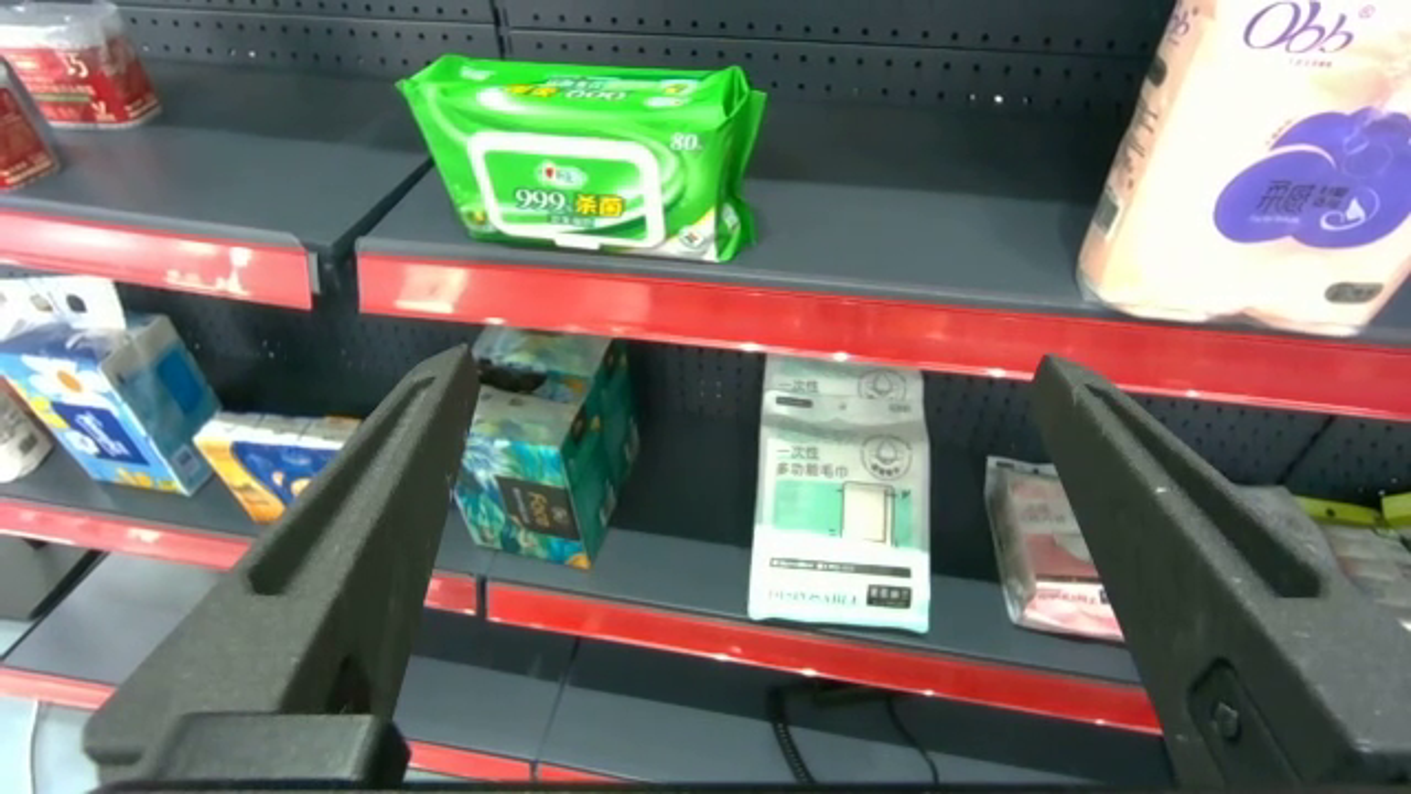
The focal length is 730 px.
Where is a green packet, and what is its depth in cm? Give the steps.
Pixel: (589, 155)
Edge pixels: (430, 151), (745, 164)
Span in the image = √((745 − 430)² + (164 − 151)²) = 315 px
True span ≈ 17.9 cm
Distance from the camera = focal length × true span ÷ span in the image = 730 × 17.9 ÷ 315 = 41.5 cm
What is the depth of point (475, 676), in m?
0.95
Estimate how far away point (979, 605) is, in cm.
69.9
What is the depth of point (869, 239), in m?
0.47
